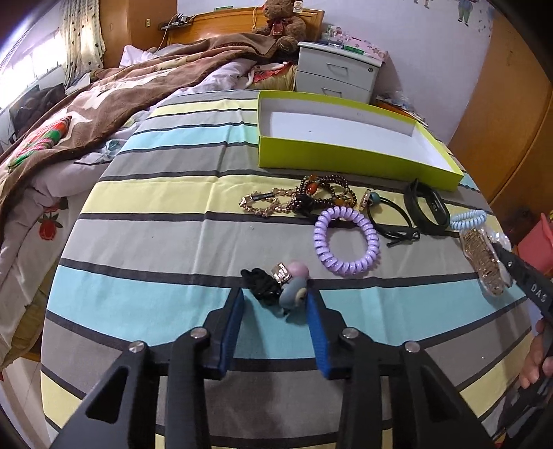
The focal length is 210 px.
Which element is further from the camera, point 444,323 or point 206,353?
point 444,323

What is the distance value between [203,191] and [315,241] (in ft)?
0.337

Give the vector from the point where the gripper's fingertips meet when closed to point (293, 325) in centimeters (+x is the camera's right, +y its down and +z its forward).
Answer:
(1.2, 1.9, -1.0)

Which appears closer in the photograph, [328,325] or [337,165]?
[328,325]

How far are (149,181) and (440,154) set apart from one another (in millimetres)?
394

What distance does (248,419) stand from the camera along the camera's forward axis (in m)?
0.086

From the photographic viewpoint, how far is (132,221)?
0.501 feet

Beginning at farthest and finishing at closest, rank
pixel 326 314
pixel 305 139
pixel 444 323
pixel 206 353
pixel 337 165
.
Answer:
pixel 305 139, pixel 337 165, pixel 444 323, pixel 326 314, pixel 206 353

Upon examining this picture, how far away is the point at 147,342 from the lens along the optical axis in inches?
4.09

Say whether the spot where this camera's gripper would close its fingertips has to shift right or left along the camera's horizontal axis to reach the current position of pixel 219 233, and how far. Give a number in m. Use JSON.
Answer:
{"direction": "left", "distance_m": 0.039}

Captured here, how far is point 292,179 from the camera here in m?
0.191

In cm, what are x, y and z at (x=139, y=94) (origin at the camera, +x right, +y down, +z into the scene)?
(-40.9, -43.7, 43.9)

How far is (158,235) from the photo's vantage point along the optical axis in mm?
148

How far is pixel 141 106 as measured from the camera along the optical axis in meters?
0.396

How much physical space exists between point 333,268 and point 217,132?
206 mm

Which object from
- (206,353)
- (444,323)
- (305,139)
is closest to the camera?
(206,353)

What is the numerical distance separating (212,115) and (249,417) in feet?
1.095

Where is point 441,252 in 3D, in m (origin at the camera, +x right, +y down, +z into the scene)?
(0.164, 0.015, 0.161)

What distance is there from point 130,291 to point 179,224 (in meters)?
0.064

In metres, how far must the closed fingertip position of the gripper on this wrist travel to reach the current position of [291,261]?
0.027

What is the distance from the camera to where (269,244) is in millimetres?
151

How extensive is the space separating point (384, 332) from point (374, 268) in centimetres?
4.9

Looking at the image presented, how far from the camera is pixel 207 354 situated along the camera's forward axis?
0.068m

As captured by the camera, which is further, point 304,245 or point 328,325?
point 304,245

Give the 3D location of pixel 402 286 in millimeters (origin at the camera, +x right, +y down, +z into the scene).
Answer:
(100, 38, 139)

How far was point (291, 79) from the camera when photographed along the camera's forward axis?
0.859m

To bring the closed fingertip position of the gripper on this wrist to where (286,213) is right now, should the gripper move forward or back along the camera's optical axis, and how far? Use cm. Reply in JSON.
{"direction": "forward", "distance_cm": 3.8}
